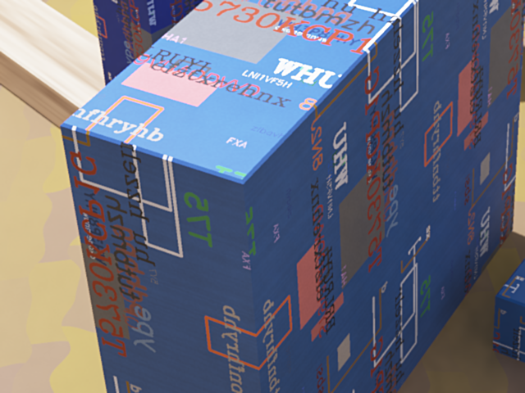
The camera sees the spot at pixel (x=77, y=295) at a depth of 600 millimeters.
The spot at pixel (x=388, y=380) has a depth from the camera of 534 millimeters.
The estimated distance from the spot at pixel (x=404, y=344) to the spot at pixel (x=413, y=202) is 60 millimeters.
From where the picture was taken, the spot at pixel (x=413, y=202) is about 506 millimeters away.
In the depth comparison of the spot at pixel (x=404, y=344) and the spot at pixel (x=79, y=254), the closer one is the spot at pixel (x=404, y=344).
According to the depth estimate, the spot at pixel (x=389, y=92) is 461 millimeters from the camera.
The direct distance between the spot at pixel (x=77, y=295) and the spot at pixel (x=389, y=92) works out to 192 millimeters.
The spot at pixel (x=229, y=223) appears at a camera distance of 405 millimeters.
